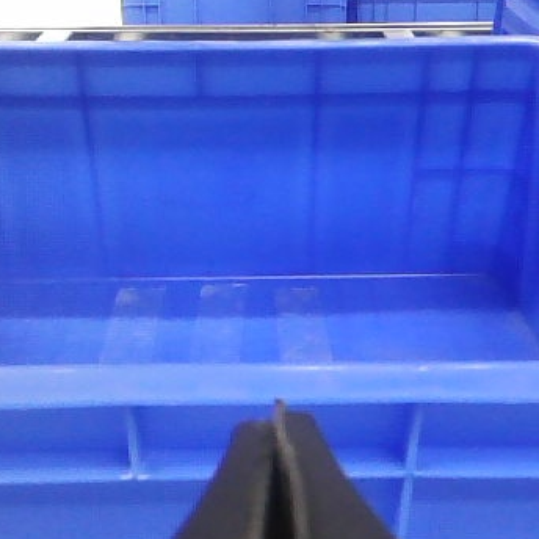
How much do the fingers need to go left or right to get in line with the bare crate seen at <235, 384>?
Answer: 0.8cm to the left
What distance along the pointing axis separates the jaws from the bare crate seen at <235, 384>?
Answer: 4.9cm
